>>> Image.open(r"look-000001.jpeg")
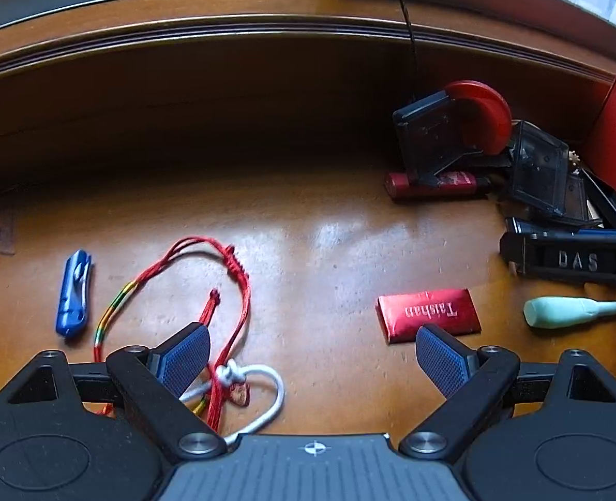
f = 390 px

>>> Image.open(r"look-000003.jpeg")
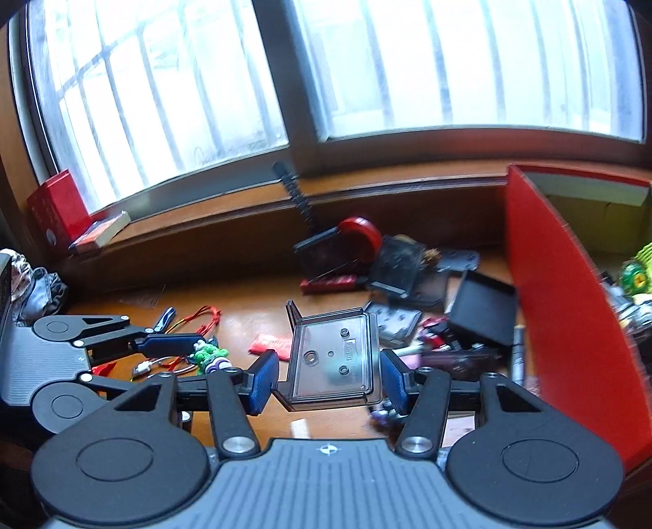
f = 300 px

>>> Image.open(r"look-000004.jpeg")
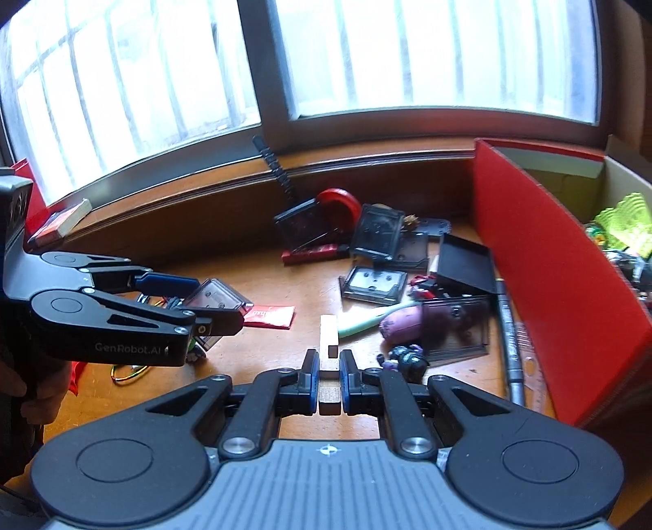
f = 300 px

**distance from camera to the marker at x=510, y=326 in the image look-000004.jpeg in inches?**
9.0

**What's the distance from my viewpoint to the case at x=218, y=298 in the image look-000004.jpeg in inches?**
9.0

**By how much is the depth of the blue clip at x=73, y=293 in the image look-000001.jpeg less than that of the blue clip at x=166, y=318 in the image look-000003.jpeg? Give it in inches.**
8.2

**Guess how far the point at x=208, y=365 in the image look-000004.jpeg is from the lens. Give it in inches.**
10.4

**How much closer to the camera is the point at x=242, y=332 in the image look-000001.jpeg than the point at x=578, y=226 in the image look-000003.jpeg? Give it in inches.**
4.3

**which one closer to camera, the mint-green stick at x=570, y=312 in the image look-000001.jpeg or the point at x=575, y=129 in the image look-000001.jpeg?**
mint-green stick at x=570, y=312 in the image look-000001.jpeg

